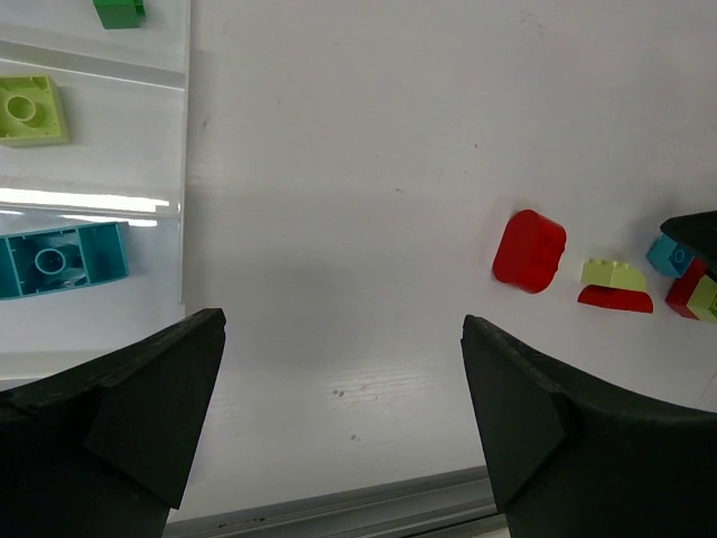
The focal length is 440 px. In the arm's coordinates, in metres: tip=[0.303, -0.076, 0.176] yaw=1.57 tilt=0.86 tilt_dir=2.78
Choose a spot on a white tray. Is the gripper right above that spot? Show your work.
White tray: pixel (120, 79)
Going straight down, the gripper lands at: (258, 276)
Offset right in the image ≈ -0.081 m
Offset up in the image ≈ 0.119 m
Image right, in the arm's axes = (cos(yaw), sin(yaw)) = (cos(1.57), sin(1.57)) = (0.001, 1.000)
Image up, in the arm's axes = (-sin(yaw), cos(yaw)) = (-1.000, 0.001)
Move = offset right × image right + offset up × image up = -0.081 × (0.001, 1.000) + 0.119 × (-1.000, 0.001) = (-0.119, -0.081) m
Target = tip + move = (0.303, -0.076) + (-0.119, -0.081) = (0.184, -0.157) m
Distance to move = √((-0.119)² + (-0.081)²) = 0.144 m
Lined up (within 0.02 m)? 0.144 ≥ 0.02, so no
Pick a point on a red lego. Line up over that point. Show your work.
Red lego: pixel (531, 249)
Going straight down, the gripper lands at: (258, 276)
Offset right in the image ≈ 0.202 m
Offset up in the image ≈ 0.019 m
Image right, in the arm's axes = (cos(yaw), sin(yaw)) = (cos(1.57), sin(1.57)) = (0.001, 1.000)
Image up, in the arm's axes = (-sin(yaw), cos(yaw)) = (-1.000, 0.001)
Move = offset right × image right + offset up × image up = 0.202 × (0.001, 1.000) + 0.019 × (-1.000, 0.001) = (-0.019, 0.202) m
Target = tip + move = (0.303, -0.076) + (-0.019, 0.202) = (0.284, 0.126) m
Distance to move = √((-0.019)² + 0.202²) = 0.203 m
Already lined up (within 0.02 m)? 0.203 ≥ 0.02, so no
